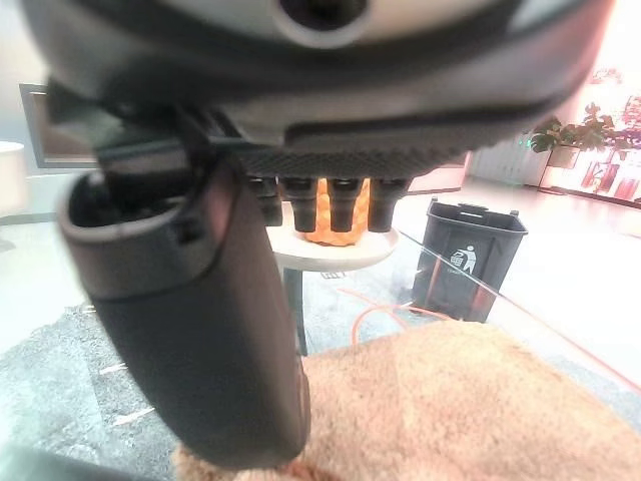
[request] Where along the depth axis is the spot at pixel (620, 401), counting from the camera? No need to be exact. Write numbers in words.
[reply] One hundred seventy-four millimetres
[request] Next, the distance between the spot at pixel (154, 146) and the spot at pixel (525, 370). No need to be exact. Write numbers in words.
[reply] One hundred eighty-two millimetres
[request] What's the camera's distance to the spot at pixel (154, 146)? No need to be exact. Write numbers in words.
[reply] Forty-seven millimetres
